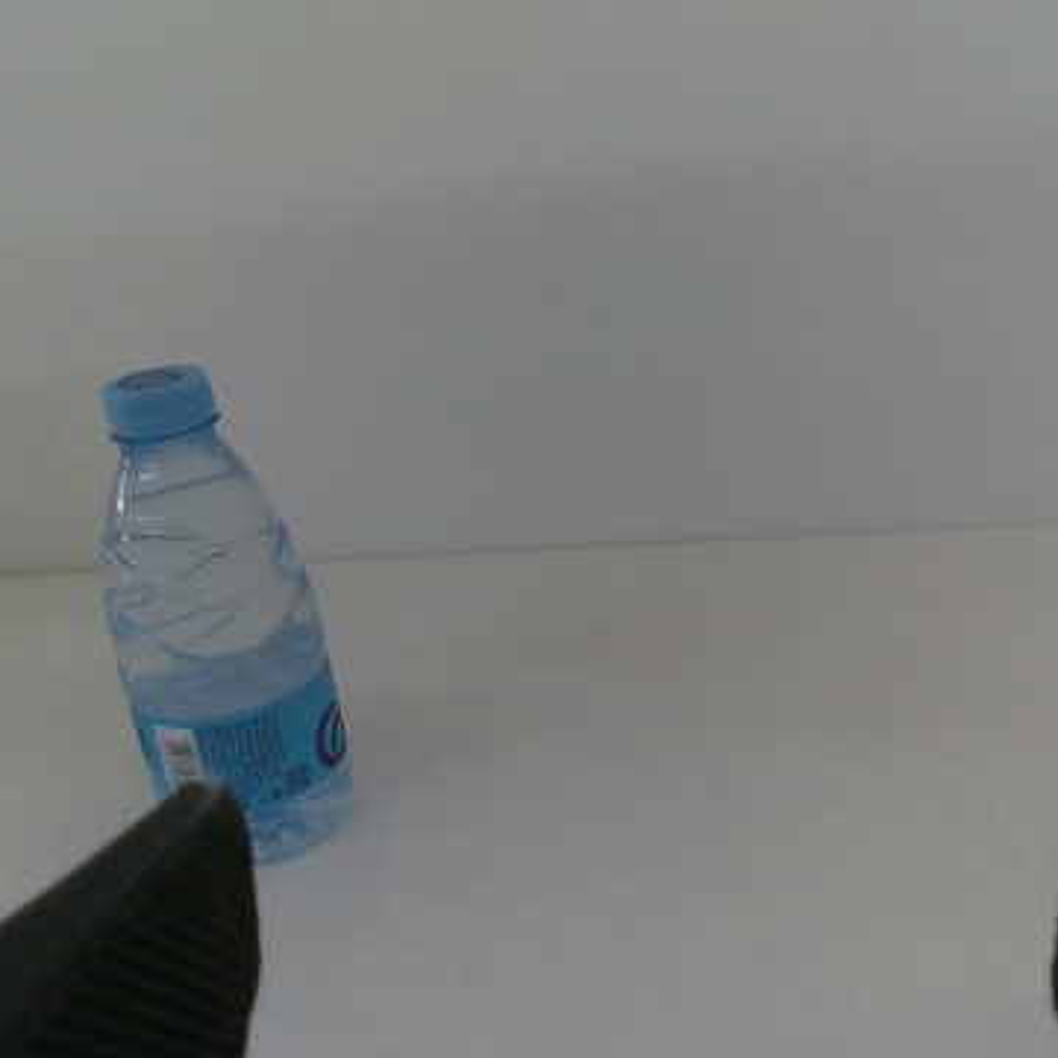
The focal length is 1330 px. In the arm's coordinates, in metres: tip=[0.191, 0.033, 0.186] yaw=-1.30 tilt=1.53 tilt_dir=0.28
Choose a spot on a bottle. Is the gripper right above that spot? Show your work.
Bottle: pixel (213, 615)
Going straight down, the gripper lands: below the image
Gap right in the image ≈ -0.130 m
Gap up in the image ≈ 0.267 m
Image right, in the arm's axes = (cos(yaw), sin(yaw)) = (cos(-1.30), sin(-1.30)) = (0.267, -0.964)
Image up, in the arm's axes = (-sin(yaw), cos(yaw)) = (0.964, 0.267)
Move = gap right × image right + gap up × image up = -0.130 × (0.267, -0.964) + 0.267 × (0.964, 0.267) = (0.223, 0.197) m
Goal = tip + move = (0.191, 0.033) + (0.223, 0.197) = (0.414, 0.230) m
Distance to move = √(0.223² + 0.197²) = 0.298 m
Lined up (within 0.02 m)? 0.298 ≥ 0.02, so no
